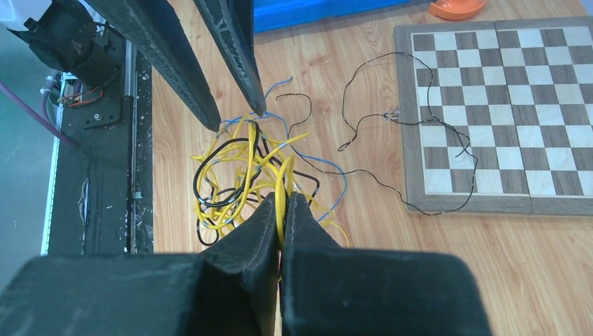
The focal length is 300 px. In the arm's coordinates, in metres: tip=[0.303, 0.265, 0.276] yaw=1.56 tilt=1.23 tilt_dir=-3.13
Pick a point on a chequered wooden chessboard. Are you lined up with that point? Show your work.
Chequered wooden chessboard: at (507, 91)
Going straight down, the gripper lands at: (302, 249)
Gap right in the image ≈ 0.283 m
Gap up in the image ≈ 0.202 m
Image right, in the arm's axes = (cos(yaw), sin(yaw)) = (cos(1.56), sin(1.56)) = (0.011, 1.000)
Image up, in the arm's axes = (-sin(yaw), cos(yaw)) = (-1.000, 0.011)
Move = gap right × image right + gap up × image up = 0.283 × (0.011, 1.000) + 0.202 × (-1.000, 0.011) = (-0.199, 0.285) m
Target = tip + move = (0.303, 0.265) + (-0.199, 0.285) = (0.104, 0.550) m
Distance to move = √((-0.199)² + 0.285²) = 0.348 m
Lined up (within 0.02 m)? 0.348 ≥ 0.02, so no
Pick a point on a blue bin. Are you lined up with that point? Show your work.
Blue bin: at (278, 13)
Going straight down, the gripper lands at: (302, 249)
Gap right in the image ≈ -0.032 m
Gap up in the image ≈ 0.351 m
Image right, in the arm's axes = (cos(yaw), sin(yaw)) = (cos(1.56), sin(1.56)) = (0.011, 1.000)
Image up, in the arm's axes = (-sin(yaw), cos(yaw)) = (-1.000, 0.011)
Move = gap right × image right + gap up × image up = -0.032 × (0.011, 1.000) + 0.351 × (-1.000, 0.011) = (-0.351, -0.028) m
Target = tip + move = (0.303, 0.265) + (-0.351, -0.028) = (-0.048, 0.237) m
Distance to move = √((-0.351)² + (-0.028)²) = 0.352 m
Lined up (within 0.02 m)? 0.352 ≥ 0.02, so no
